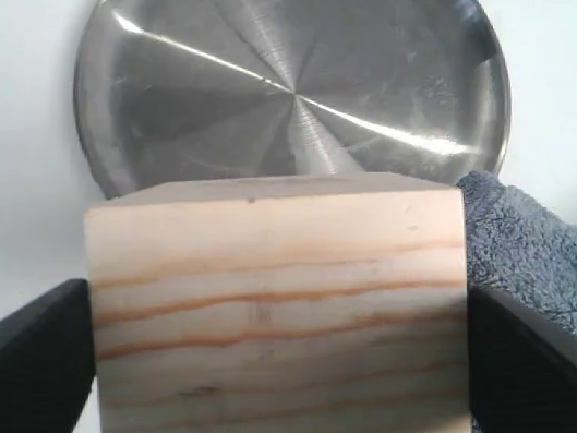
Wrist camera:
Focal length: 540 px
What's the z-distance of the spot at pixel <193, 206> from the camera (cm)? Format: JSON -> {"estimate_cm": 9.8}
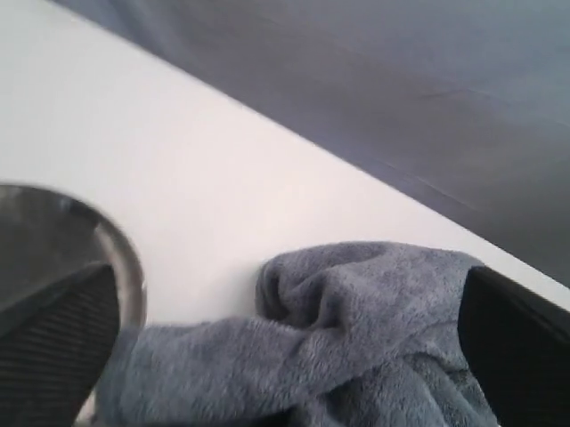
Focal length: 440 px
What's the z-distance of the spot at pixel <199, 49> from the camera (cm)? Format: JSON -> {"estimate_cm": 108.2}
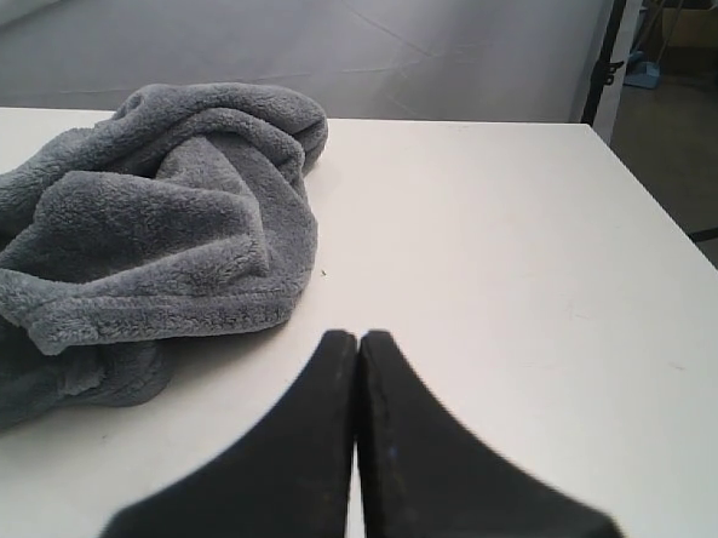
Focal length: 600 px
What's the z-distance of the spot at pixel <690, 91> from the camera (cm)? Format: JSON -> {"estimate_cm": 314.0}
